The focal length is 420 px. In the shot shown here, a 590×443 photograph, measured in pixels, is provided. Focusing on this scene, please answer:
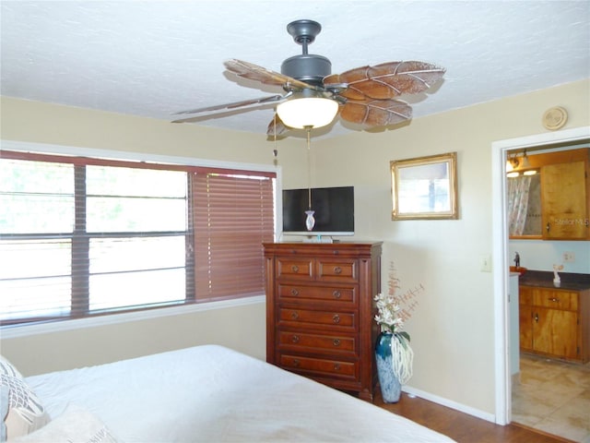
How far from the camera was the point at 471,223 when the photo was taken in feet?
10.7

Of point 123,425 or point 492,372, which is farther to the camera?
point 492,372

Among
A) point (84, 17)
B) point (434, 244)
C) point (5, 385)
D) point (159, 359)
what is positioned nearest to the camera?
point (5, 385)

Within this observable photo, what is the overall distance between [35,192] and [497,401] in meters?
3.66

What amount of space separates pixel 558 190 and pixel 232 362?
4.15 m

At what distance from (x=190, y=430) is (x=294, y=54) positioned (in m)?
1.85

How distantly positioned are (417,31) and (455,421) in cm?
271

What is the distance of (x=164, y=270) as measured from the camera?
3623 mm

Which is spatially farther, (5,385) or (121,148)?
(121,148)

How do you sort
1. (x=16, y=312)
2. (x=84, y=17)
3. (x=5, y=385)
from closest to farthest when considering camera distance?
(x=5, y=385), (x=84, y=17), (x=16, y=312)

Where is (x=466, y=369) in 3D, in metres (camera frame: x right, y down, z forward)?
(1.33, 1.15, 3.30)

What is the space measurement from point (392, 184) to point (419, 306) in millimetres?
1087

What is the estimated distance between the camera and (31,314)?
299 centimetres

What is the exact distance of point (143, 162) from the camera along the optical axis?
11.5 feet

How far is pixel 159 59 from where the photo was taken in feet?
7.52

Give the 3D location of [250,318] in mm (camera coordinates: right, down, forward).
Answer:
(-428, 931, 4055)

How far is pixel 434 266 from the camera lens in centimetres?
348

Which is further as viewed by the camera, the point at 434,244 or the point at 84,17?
the point at 434,244

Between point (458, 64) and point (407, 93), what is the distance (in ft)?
3.17

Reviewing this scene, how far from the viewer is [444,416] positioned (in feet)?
10.6

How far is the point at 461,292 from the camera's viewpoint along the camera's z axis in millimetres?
3311

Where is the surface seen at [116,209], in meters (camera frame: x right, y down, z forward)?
(-1.43, -0.10, 3.38)

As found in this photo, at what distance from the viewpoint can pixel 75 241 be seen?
3.18 metres
